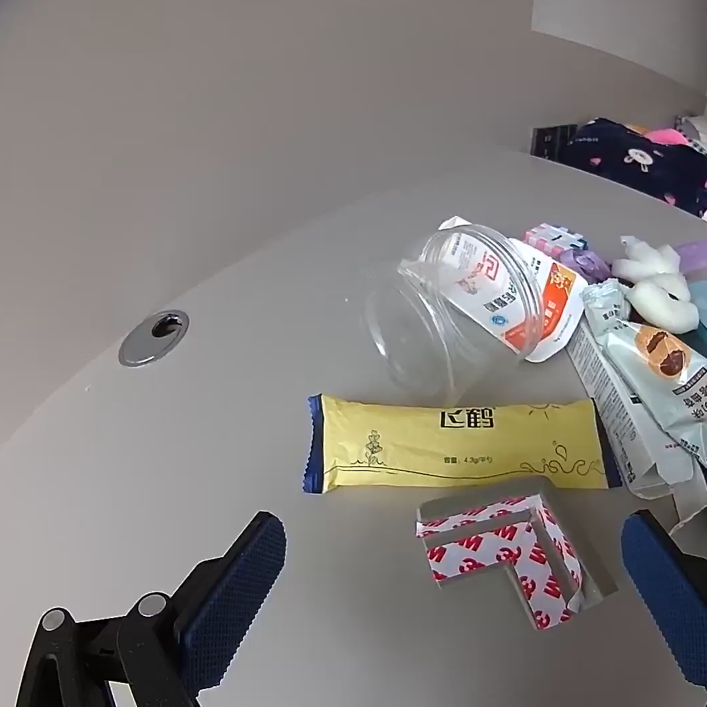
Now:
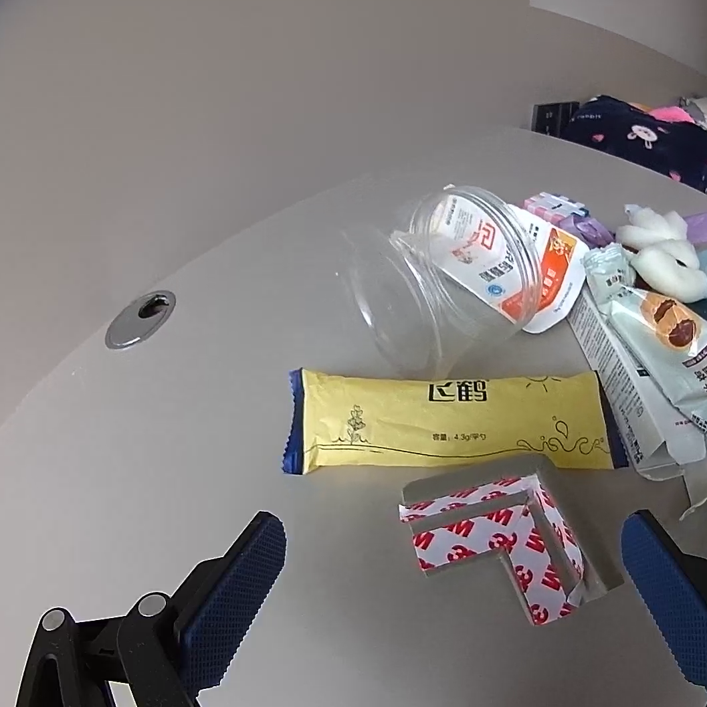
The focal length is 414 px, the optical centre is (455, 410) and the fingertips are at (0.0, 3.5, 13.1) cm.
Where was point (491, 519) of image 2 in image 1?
[498, 534]
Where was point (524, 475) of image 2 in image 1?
[528, 495]
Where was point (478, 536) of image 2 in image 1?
[486, 549]
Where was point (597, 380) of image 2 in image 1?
[593, 407]
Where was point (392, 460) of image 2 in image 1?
[407, 481]
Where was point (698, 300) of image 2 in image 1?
[688, 331]
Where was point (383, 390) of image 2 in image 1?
[398, 416]
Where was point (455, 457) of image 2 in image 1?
[464, 478]
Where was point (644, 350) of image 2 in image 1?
[637, 379]
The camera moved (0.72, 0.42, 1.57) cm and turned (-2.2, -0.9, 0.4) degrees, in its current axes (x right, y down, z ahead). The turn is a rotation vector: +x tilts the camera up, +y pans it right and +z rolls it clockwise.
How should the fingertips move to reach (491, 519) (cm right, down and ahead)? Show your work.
Same point in image 1: (498, 534)
Lens distortion: too large to triangulate
Depth by eye ~ 14.3 cm
Right of the camera = (x - centre x) * depth / focal length = (491 - 455) * 14.3 / 414 = 1.2 cm
Down from the camera = (y - centre y) * depth / focal length = (519 - 410) * 14.3 / 414 = 3.8 cm
From the fingertips = (right, down, depth) - fingertips = (1.2, 3.8, 14.3) - (0.0, 3.5, 13.1) = (1.2, 0.3, 1.2) cm
Between the fingers? maybe
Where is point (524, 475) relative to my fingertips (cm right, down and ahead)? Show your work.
Same point in image 1: (528, 495)
Lens distortion: too large to triangulate
Depth by eye ~ 13.7 cm
Right of the camera = (x - centre x) * depth / focal length = (524 - 455) * 13.7 / 414 = 2.3 cm
Down from the camera = (y - centre y) * depth / focal length = (475 - 410) * 13.7 / 414 = 2.2 cm
From the fingertips = (right, down, depth) - fingertips = (2.3, 2.2, 13.7) - (0.0, 3.5, 13.1) = (2.3, -1.3, 0.6) cm
Between the fingers? maybe
